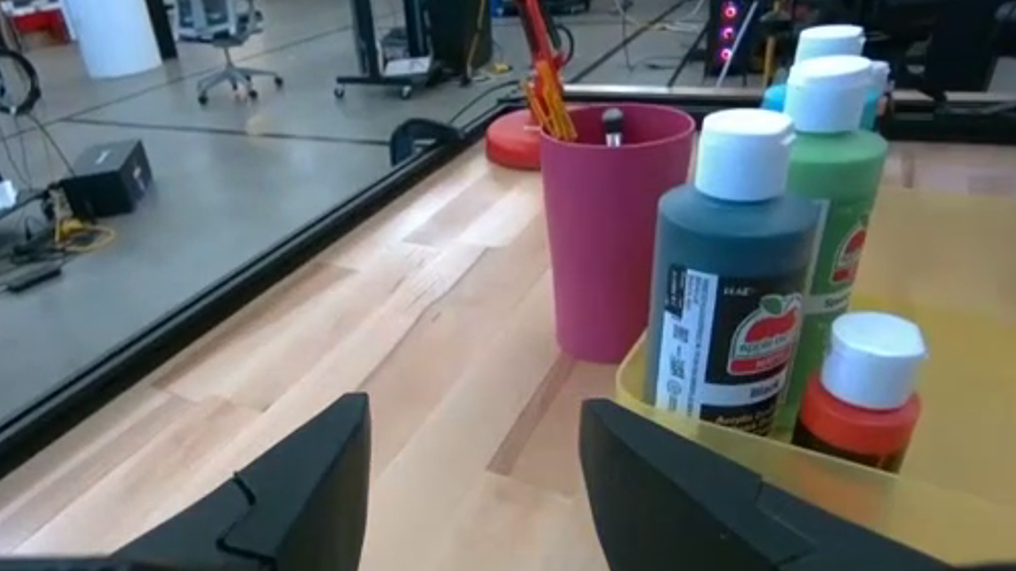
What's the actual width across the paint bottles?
about 4.9 cm
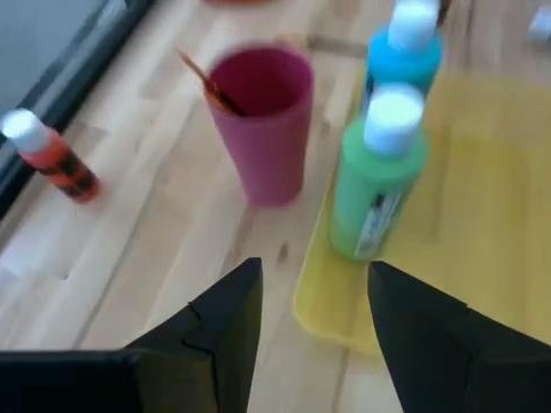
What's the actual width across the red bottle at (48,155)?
about 3.3 cm
